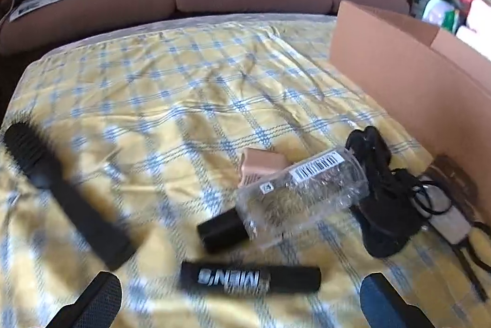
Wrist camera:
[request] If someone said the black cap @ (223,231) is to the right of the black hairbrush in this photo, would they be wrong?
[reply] No
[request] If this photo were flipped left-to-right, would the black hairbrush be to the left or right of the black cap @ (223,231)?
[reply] Right
